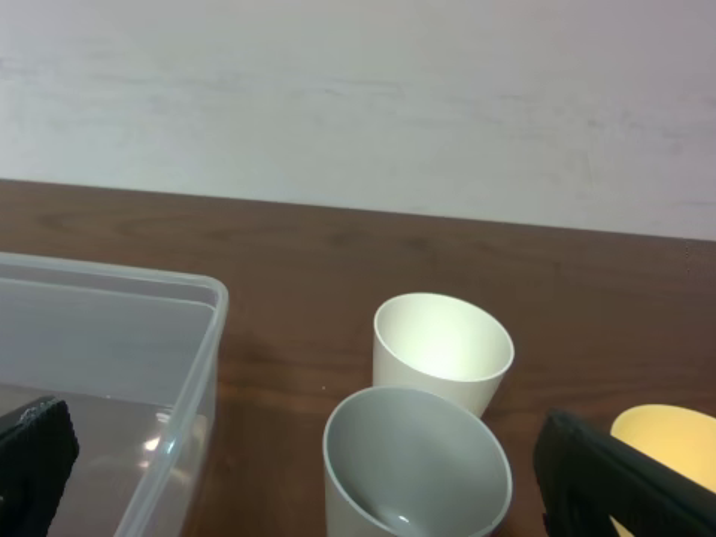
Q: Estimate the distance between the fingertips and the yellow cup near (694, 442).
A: 226 mm.
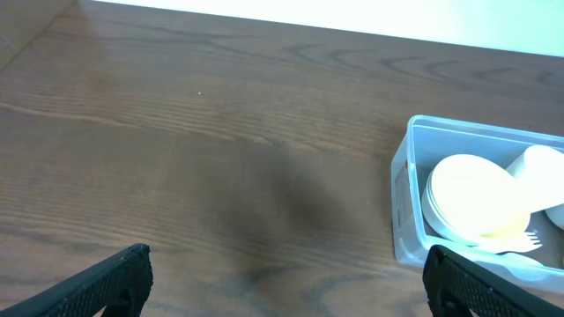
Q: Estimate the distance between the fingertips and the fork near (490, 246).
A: 366 mm.
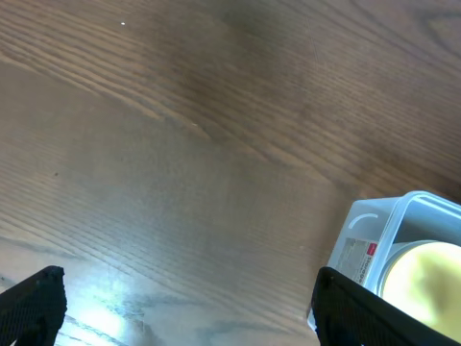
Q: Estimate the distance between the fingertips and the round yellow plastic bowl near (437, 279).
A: 346 mm.
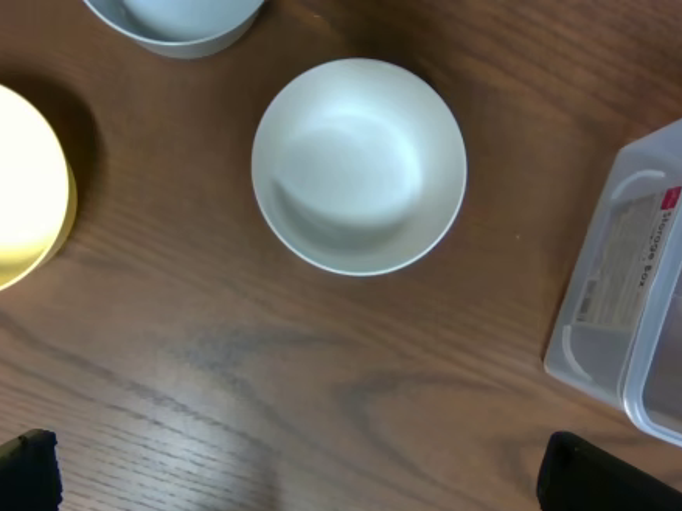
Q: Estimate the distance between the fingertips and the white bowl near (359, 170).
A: 253 mm.
